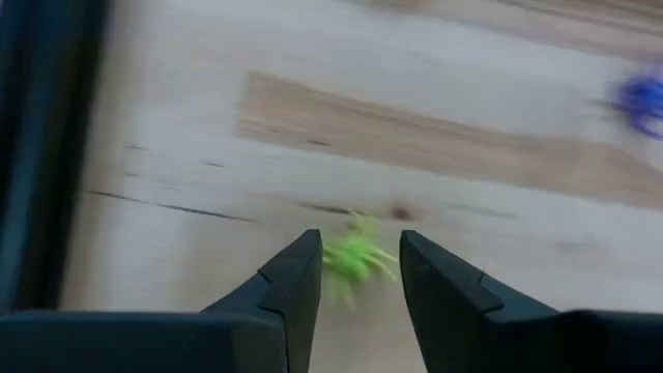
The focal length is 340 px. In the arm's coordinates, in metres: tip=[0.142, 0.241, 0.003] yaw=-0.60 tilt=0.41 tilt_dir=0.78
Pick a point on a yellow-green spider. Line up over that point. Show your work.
Yellow-green spider: at (356, 258)
Going straight down, the gripper lands at: (357, 242)
Gap right in the image: about 0.000 m
Gap up in the image: about -0.006 m
Image right, in the arm's axes = (cos(yaw), sin(yaw)) = (cos(-0.60), sin(-0.60)) = (0.825, -0.565)
Image up, in the arm's axes = (-sin(yaw), cos(yaw)) = (0.565, 0.825)
Move = gap right * image right + gap up * image up = 0.000 * (0.825, -0.565) + (-0.006) * (0.565, 0.825) = (-0.003, -0.005) m
Goal = tip + move = (0.142, 0.241) + (-0.003, -0.005) = (0.139, 0.236) m
Distance to move = sqrt((-0.003)^2 + (-0.005)^2) = 0.006 m
Lined up to begin with (within 0.02 m)? 0.006 < 0.02, so yes
